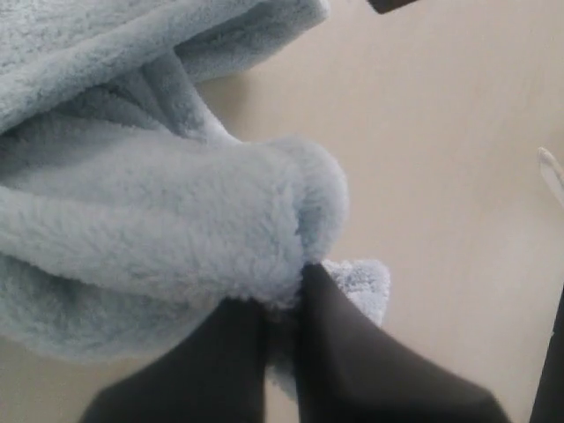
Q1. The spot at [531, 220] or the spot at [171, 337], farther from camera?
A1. spot at [531, 220]

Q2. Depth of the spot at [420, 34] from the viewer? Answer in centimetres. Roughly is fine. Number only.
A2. 29

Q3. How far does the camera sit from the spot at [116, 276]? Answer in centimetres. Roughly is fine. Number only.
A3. 11

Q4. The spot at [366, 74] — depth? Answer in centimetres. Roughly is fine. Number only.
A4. 27

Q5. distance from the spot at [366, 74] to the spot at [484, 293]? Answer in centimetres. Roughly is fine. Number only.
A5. 15

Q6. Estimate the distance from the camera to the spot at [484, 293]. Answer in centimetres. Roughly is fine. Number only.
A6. 27

